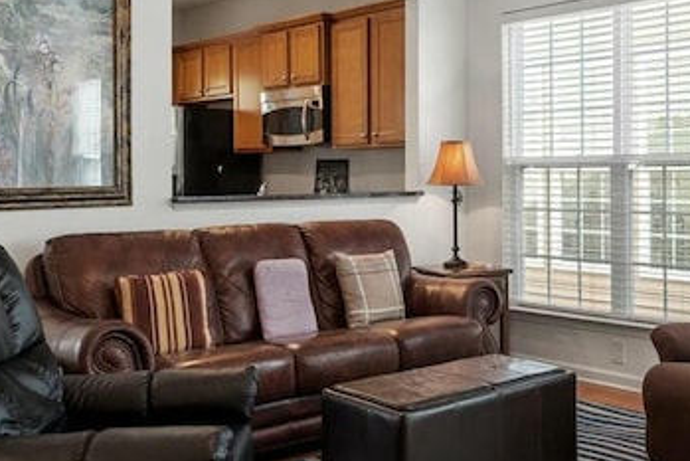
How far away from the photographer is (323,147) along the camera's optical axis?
663cm

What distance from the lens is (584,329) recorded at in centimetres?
515

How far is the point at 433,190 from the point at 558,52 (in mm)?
1132

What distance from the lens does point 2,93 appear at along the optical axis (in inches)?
159

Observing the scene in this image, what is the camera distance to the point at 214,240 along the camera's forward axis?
439 centimetres

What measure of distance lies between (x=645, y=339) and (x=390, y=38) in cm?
243

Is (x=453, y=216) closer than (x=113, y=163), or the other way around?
(x=113, y=163)

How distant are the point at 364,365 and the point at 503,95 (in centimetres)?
226

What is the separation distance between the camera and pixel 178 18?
8339 mm

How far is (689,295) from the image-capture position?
15.2 feet

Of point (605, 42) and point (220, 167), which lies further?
point (220, 167)

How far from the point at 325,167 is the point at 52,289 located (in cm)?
302

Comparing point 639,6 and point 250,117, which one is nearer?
point 639,6

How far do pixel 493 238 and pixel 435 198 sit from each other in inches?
17.1

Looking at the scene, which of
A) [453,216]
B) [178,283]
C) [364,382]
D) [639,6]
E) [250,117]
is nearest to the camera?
[364,382]

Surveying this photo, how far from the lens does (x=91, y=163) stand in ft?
14.2

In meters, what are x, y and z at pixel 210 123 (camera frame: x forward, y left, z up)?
(7.18, 1.05, 0.83)

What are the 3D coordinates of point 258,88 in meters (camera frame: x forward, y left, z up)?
(6.95, 0.66, 1.08)

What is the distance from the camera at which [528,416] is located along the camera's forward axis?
3.24 m

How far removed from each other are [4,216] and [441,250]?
8.76ft

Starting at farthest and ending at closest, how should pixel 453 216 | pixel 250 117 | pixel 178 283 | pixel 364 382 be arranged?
pixel 250 117, pixel 453 216, pixel 178 283, pixel 364 382

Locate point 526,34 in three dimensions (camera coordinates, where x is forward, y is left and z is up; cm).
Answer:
(542, -110, 118)

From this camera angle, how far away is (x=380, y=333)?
164 inches
